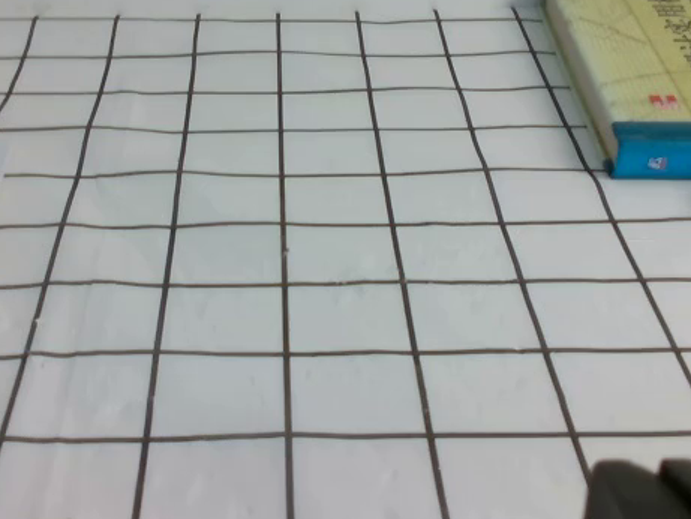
1. Of the surface at <201, 405> and the surface at <192, 144>, which sits deeper in the scene?
the surface at <192, 144>
2. Tell me if the surface at <315, 443> is beyond 20 cm from the camera. (Y/N)
Y
3. Estimate the distance from the camera to the surface at <179, 35>.
about 52.9 cm
4. How far into the scene is the surface at <409, 183>, counting from the camera?
about 42.4 cm
5. Camera-to-surface at <367, 275> range?
about 37.3 cm
6. Tell me if the surface at <546, 434> is nearer to the camera than 40 cm. (Y/N)
Y
